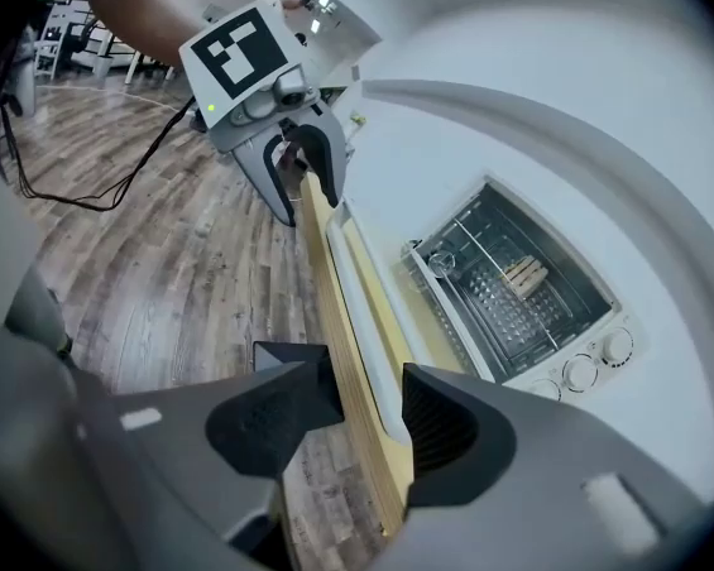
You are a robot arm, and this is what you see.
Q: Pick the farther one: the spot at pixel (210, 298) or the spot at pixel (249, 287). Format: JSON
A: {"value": "spot at pixel (249, 287)"}
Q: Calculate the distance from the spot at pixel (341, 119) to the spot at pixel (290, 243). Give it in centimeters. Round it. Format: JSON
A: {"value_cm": 202}
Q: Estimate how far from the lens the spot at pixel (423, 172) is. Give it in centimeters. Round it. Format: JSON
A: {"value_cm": 92}
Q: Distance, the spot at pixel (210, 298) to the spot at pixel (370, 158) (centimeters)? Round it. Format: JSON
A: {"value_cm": 146}
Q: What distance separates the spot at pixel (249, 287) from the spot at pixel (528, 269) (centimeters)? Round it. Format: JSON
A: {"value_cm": 112}
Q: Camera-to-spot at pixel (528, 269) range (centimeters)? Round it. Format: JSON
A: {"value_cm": 33}
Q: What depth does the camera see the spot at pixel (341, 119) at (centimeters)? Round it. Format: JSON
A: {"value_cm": 202}
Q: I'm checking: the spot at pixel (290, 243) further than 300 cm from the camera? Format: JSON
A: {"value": false}
